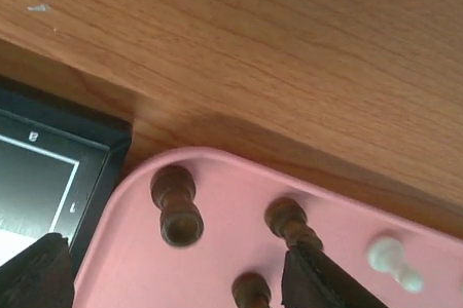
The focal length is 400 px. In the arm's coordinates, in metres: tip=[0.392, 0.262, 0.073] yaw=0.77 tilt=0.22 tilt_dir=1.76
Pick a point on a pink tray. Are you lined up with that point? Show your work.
Pink tray: at (152, 303)
Going straight down, the gripper lands at: (170, 197)
Offset right in the picture ≈ -0.005 m
Offset up in the picture ≈ -0.062 m
Picture right, in the arm's axes = (cos(yaw), sin(yaw)) = (cos(0.77), sin(0.77)) = (0.718, 0.696)
Picture up, in the arm's axes = (-sin(yaw), cos(yaw)) = (-0.696, 0.718)
Move = offset right × picture right + offset up × picture up = -0.005 × (0.718, 0.696) + (-0.062) × (-0.696, 0.718) = (0.040, -0.048) m
Goal = tip + move = (0.392, 0.262) + (0.040, -0.048) = (0.432, 0.214) m
Length of the move = √(0.040² + (-0.048)²) = 0.062 m
Lined up (within 0.02 m)? 0.062 ≥ 0.02, so no
